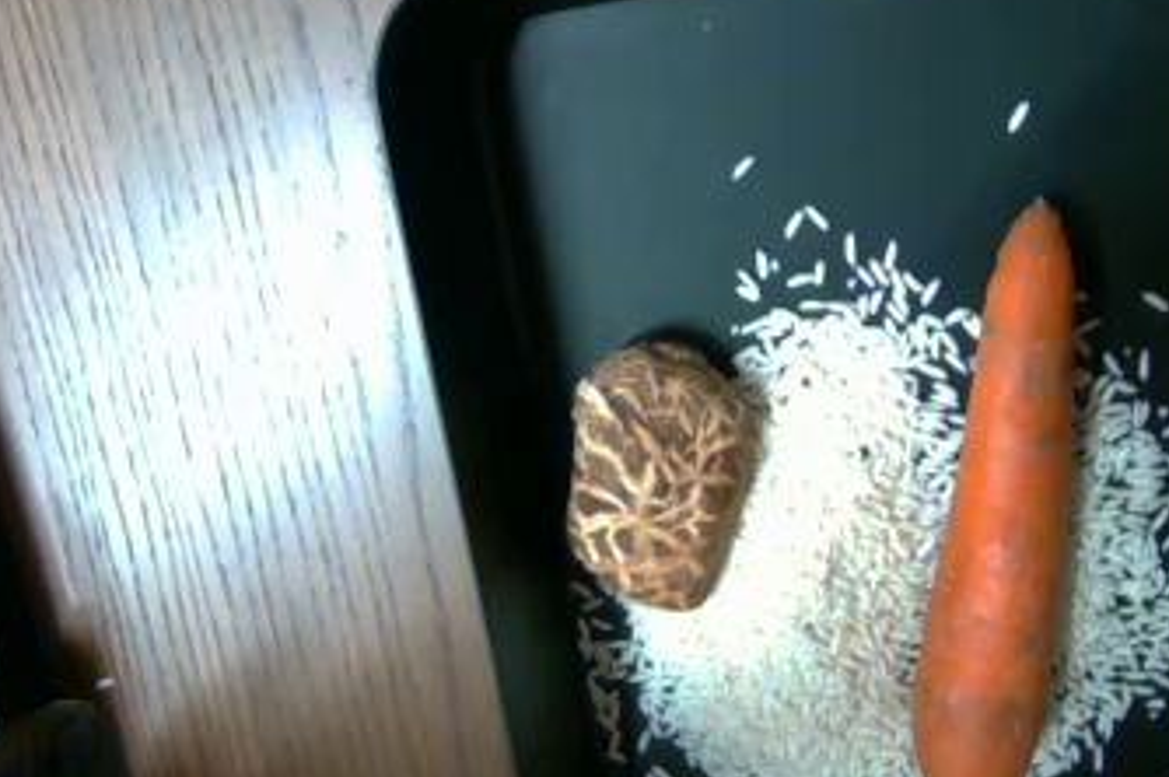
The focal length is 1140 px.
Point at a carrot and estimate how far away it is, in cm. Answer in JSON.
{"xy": [995, 596], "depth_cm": 24.8}
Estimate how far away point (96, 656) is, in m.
0.320
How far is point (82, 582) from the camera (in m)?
0.315
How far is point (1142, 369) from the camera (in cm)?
25.5
